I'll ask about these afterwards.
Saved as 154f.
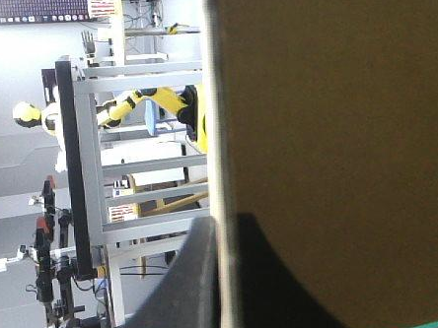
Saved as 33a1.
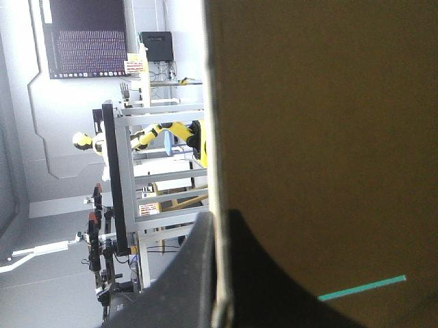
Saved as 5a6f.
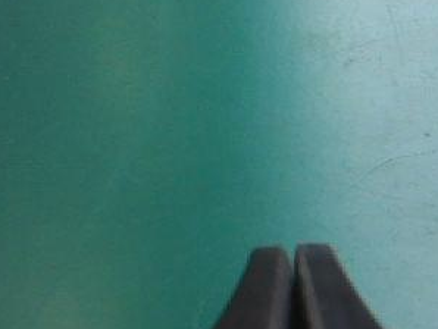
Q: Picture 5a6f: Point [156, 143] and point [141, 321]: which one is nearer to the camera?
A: Point [141, 321].
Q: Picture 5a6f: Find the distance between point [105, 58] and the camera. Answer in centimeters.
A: 47 cm.
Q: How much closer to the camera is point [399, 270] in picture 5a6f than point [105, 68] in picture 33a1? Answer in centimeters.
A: 456 cm.
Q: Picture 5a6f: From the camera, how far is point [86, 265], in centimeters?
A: 35 cm.
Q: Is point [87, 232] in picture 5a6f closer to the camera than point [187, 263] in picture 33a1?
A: No.
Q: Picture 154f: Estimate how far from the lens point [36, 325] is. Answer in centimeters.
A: 347 cm.
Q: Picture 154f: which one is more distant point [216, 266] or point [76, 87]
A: Point [76, 87].
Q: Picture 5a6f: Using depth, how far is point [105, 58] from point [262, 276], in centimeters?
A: 38 cm.
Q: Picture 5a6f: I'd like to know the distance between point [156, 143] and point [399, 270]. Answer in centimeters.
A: 15 cm.
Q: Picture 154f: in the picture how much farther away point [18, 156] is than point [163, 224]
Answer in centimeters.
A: 341 cm.
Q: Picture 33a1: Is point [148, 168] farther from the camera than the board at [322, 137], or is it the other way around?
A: Point [148, 168].
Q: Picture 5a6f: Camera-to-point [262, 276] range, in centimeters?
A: 10 cm.
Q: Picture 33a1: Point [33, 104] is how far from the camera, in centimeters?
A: 469 cm.
